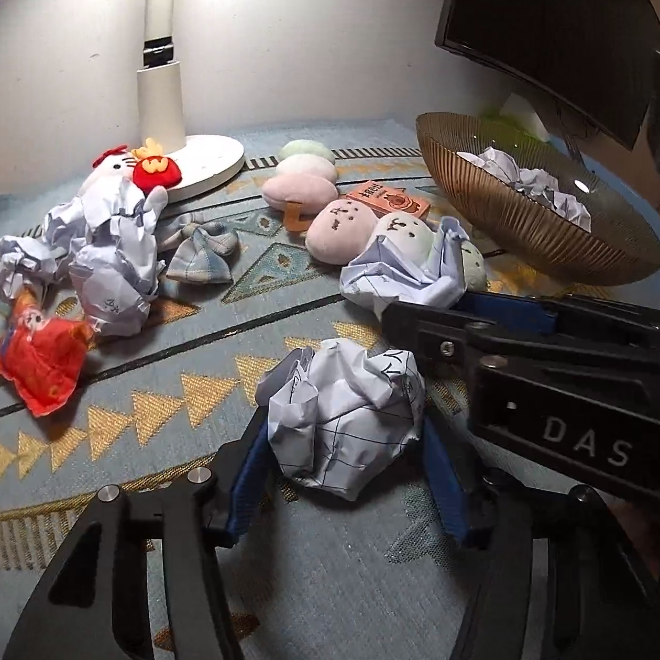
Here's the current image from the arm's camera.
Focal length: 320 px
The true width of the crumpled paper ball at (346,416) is 6 cm.
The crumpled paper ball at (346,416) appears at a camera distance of 10 cm.
